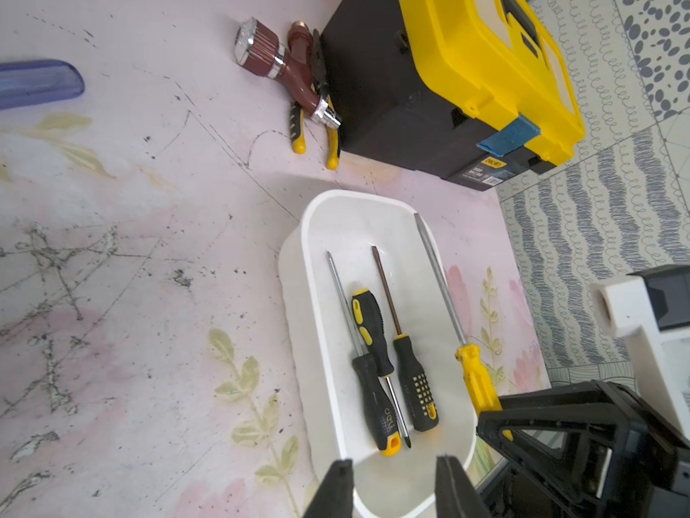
<question>How far in the gripper's pointing direction does the white storage box at x=349, y=222 lie beyond the fingertips (centimetres)? Just the number.</question>
<answer>26.4</answer>
<question>How would the gripper need to translate, in its own coordinates, for its tips to touch the yellow-lidded black toolbox at x=455, y=102 (centimetres)? Just the number. Positive means right and up and forward.</question>
<answer>5.8, 9.2, 29.4</answer>
<question>Left or right: where is the screwdriver at x=379, y=412 relative to the jaws?</question>
<answer>left</answer>
<question>How much more must the gripper move forward for its fingers to be level with the screwdriver at x=379, y=412 (centimetres)? Just the number.</question>
<answer>16.0</answer>
<question>how far ahead along the gripper direction is the handle at x=366, y=309
Measure in centimetres. Just the number.</question>
<answer>21.7</answer>
<question>How far do the fingertips need to slide left or right to match up with the handle at x=366, y=309 (centimetres)? Just the number. Positive means right.</question>
<answer>-2.7</answer>
<question>How big is the sideways gap from the hand to the white storage box at x=349, y=222, and which way (centimetres)? Just the number. Use signs: + is right.</question>
<answer>-4.5</answer>
